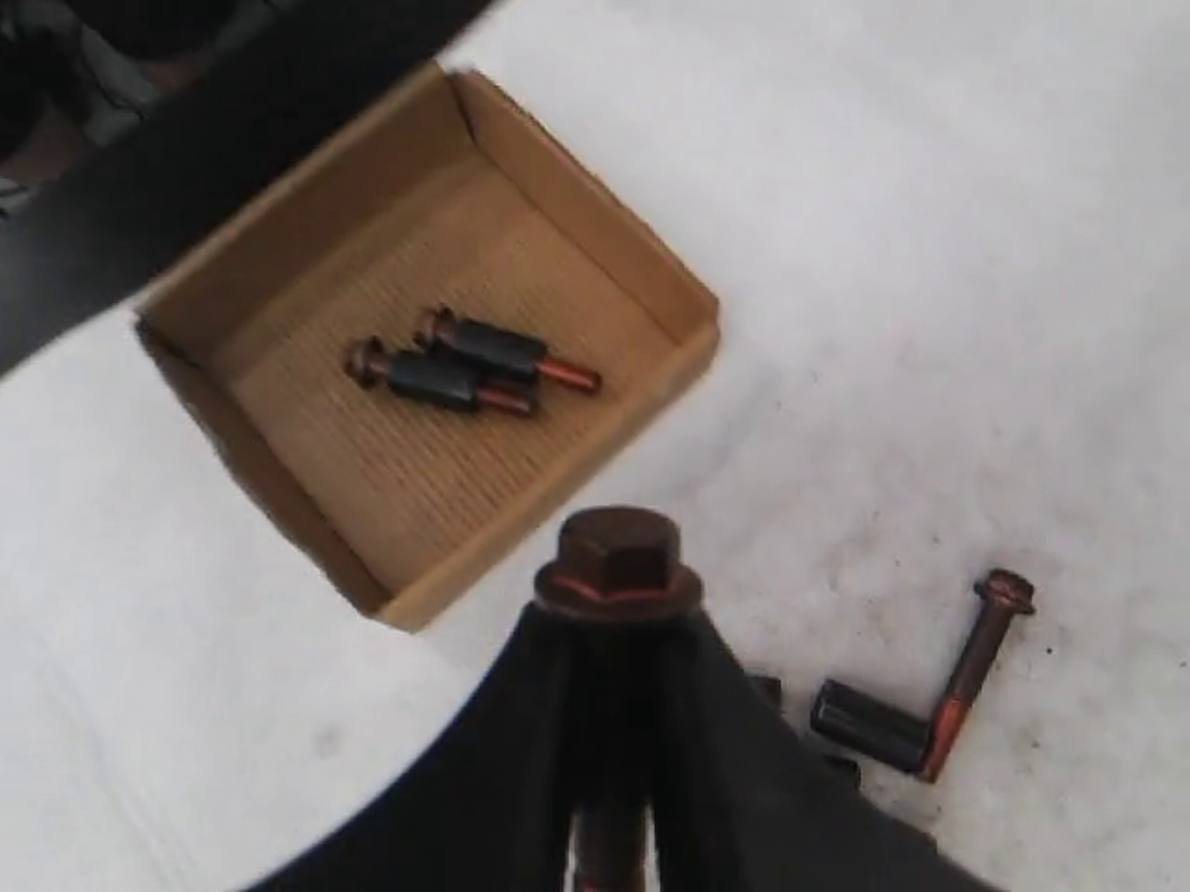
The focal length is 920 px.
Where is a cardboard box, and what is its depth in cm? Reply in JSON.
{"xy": [372, 489], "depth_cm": 35.0}
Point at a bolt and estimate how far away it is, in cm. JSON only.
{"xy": [618, 565], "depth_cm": 10.1}
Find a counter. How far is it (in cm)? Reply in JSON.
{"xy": [969, 225], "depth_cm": 36.7}
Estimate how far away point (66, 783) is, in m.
0.32
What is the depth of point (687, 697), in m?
0.09
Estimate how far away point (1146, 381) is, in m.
0.34
